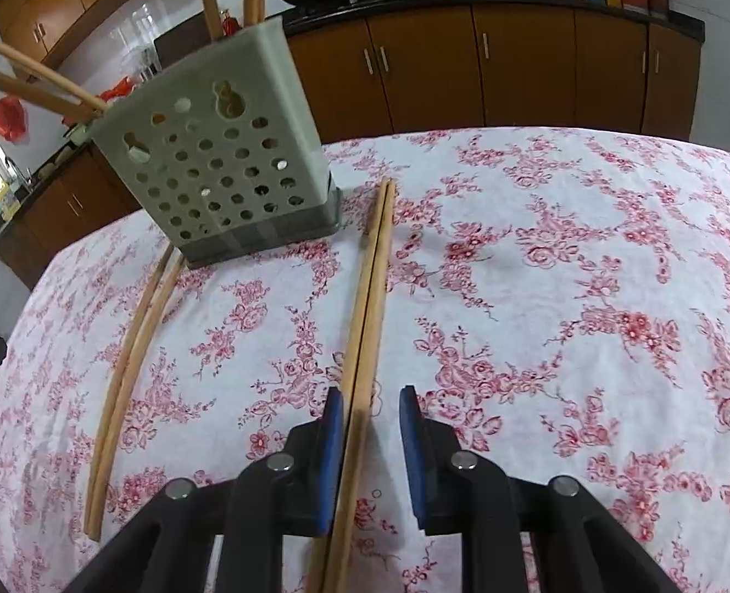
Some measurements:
Find the distance between the spot at column 317, row 76 and the camera. Roughly is fine. Reply in plain English. Answer: The spot at column 317, row 76 lies at roughly 108 cm from the camera.
From the viewpoint of this shot, is the spot at column 318, row 45 under 52 cm away? Answer yes or no. Answer: No.
ok so the spot at column 356, row 431 and the spot at column 422, row 232, which one is further away from the camera in this shot
Reply in plain English. Answer: When the spot at column 356, row 431 and the spot at column 422, row 232 are compared by camera distance, the farther is the spot at column 422, row 232.
Please determine how far apart the spot at column 356, row 431 and the spot at column 494, row 500 are. Roughly is fine. Reply in plain English. Answer: The distance from the spot at column 356, row 431 to the spot at column 494, row 500 is 8 cm.
From the camera's point of view, how much farther is the spot at column 608, row 451 than the spot at column 494, row 500? Roughly is fine. Reply in plain English. Answer: The spot at column 608, row 451 is farther from the camera than the spot at column 494, row 500 by 4 cm.
